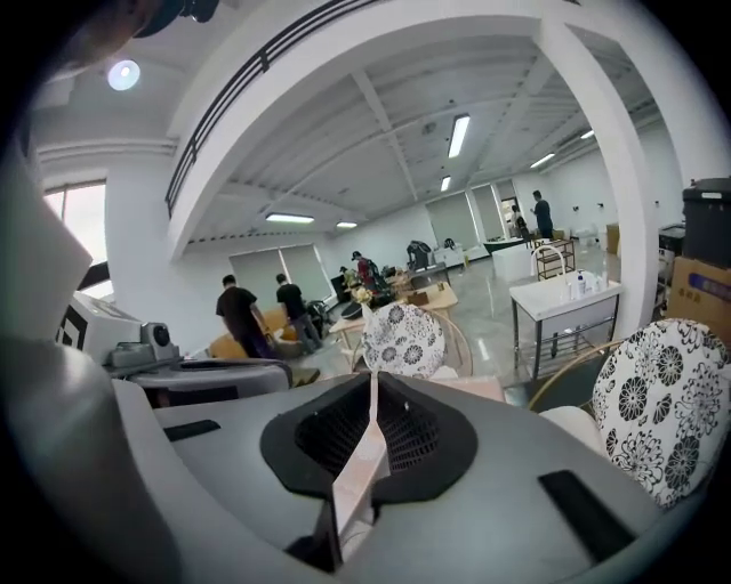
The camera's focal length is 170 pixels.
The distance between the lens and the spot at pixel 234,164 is 1.1 m.
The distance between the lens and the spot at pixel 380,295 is 2.0 m.
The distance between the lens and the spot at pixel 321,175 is 2.4 m.
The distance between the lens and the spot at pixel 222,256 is 3.0 m.
